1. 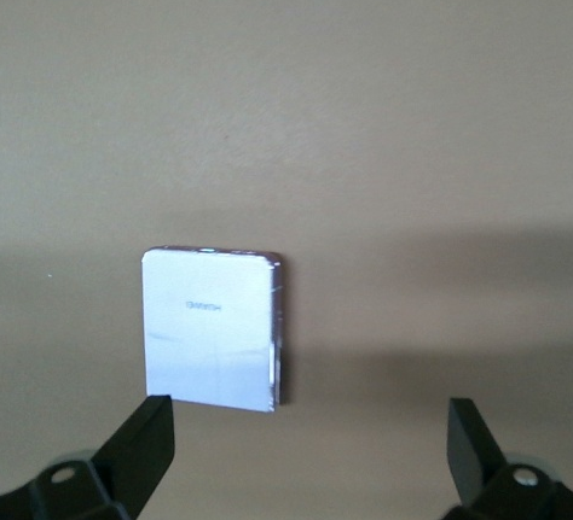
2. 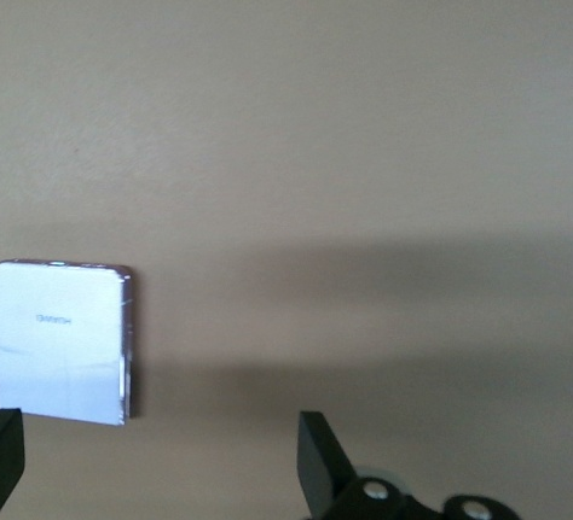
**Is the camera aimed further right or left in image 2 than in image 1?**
right

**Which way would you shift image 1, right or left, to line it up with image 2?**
left

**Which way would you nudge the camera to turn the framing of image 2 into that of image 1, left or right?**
left

